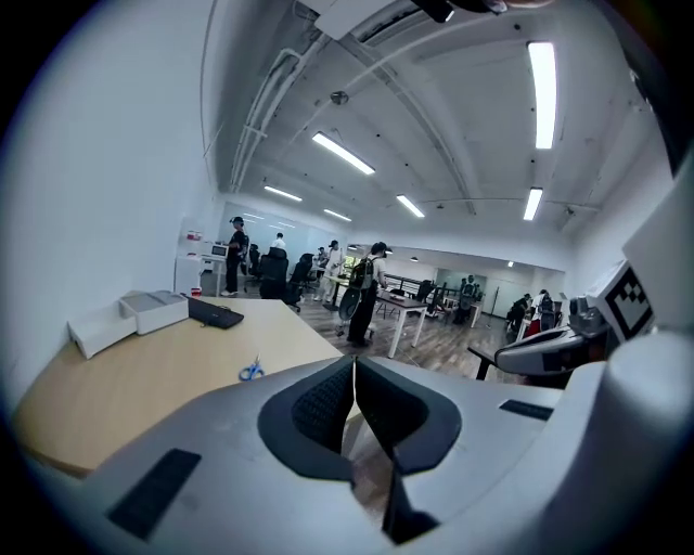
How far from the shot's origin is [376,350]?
7.097ft

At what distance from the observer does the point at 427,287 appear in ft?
14.101

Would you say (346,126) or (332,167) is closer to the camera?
(346,126)

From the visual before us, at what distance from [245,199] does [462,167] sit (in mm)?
5645

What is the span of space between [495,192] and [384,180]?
274.4 centimetres

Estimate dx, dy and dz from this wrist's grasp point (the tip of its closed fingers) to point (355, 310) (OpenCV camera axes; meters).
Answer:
(0.048, 0.359, 1.897)

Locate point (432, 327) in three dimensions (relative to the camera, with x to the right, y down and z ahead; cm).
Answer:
(196.5, 122.1, 362.9)

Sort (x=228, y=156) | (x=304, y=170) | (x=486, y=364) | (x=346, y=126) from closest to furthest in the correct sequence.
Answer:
(x=486, y=364) < (x=346, y=126) < (x=228, y=156) < (x=304, y=170)

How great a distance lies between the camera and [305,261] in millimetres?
2807

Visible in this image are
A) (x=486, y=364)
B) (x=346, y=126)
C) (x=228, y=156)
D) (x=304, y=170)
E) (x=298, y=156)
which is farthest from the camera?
(x=304, y=170)

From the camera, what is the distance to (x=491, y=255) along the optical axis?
3.567 metres

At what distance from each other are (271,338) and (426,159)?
388.9 centimetres

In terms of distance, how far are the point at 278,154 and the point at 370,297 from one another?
4261 mm

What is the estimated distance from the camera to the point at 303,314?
300.5 centimetres

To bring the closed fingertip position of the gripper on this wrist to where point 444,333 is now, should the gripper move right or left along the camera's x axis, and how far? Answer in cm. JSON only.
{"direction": "right", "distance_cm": 214.6}

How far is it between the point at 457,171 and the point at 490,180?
823 millimetres

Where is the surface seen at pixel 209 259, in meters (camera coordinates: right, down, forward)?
(-2.468, -0.314, 2.348)

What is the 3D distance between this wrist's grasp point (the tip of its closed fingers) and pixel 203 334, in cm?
68.9

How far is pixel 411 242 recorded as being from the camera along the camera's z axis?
16.580ft

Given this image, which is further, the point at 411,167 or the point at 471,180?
the point at 411,167

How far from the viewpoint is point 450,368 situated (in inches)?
75.61

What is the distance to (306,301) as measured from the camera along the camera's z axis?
12.597 ft

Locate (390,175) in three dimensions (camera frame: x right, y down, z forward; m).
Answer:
(1.015, -2.592, 3.684)

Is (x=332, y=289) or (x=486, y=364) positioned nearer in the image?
(x=486, y=364)

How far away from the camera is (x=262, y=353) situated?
0.500m

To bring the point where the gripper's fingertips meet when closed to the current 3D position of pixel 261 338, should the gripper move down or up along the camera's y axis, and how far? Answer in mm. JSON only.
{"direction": "down", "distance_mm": 195}

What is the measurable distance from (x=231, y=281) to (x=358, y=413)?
365.0cm
